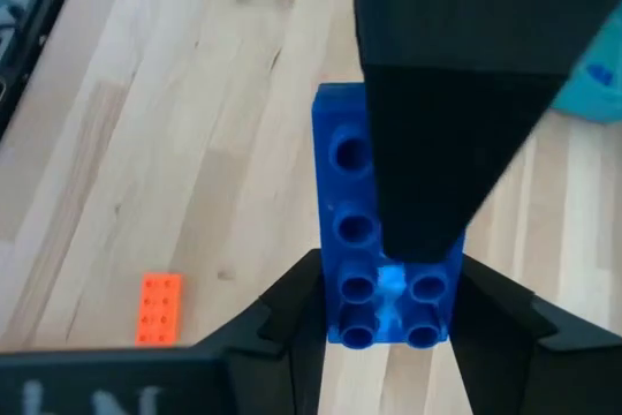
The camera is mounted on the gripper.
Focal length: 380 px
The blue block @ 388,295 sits 0.02 m from the gripper's fingertips.
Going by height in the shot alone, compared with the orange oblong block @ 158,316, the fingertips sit higher.
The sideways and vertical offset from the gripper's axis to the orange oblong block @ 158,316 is 0.18 m to the left and 0.15 m down.
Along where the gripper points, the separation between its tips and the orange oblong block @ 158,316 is 0.19 m.
